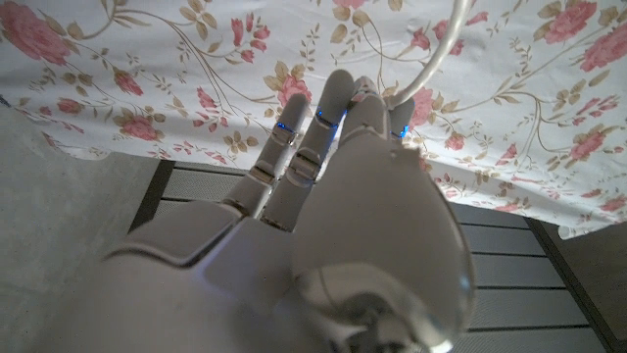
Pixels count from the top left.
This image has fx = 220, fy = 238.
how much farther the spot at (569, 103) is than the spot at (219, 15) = 8 centimetres
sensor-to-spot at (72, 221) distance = 74 centimetres
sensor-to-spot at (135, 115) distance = 42 centimetres
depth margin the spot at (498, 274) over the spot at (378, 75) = 106 centimetres
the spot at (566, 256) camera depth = 151 centimetres
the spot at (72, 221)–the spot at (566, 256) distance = 270 centimetres
